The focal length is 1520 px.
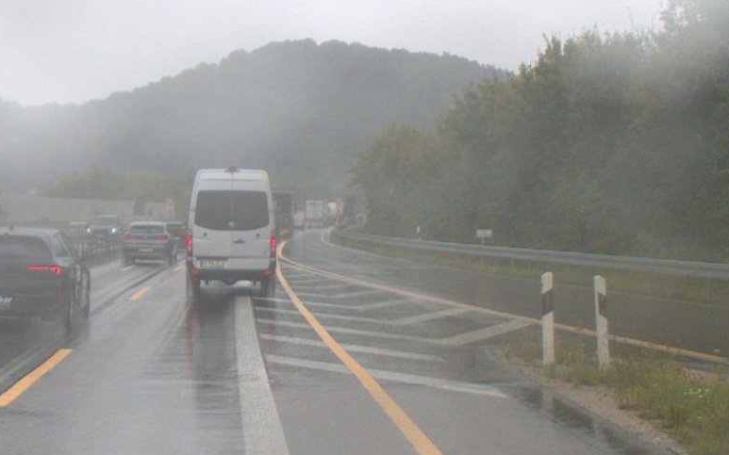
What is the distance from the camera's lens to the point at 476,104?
68.8 m

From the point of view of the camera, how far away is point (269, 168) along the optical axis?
3241cm

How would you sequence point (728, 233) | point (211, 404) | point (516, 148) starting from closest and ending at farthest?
point (211, 404) < point (728, 233) < point (516, 148)

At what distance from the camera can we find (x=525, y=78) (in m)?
59.3

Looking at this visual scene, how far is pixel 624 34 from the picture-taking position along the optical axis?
54.5 metres

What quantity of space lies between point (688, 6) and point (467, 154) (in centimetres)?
2414

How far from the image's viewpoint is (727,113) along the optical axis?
43.0m

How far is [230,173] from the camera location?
3218 cm

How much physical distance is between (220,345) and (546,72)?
1084 inches

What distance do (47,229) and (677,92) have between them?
2581 cm

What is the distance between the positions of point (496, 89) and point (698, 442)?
5685 centimetres

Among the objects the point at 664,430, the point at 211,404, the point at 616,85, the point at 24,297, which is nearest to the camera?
the point at 664,430

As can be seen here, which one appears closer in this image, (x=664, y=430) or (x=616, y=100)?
(x=664, y=430)

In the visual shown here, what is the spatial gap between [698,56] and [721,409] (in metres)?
33.1

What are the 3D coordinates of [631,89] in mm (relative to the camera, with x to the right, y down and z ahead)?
(8119, -4023, 47232)

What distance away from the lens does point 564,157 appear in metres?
55.7

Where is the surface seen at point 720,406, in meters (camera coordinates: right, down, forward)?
(2.55, 1.23, 11.22)

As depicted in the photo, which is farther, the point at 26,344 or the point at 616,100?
the point at 616,100

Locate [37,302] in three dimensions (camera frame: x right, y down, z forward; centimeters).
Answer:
(-443, 97, 2034)

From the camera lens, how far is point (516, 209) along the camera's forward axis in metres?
63.7

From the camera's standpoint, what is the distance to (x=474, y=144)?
6810 centimetres

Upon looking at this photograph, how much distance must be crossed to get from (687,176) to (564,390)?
31435 mm

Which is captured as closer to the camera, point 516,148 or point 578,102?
point 578,102
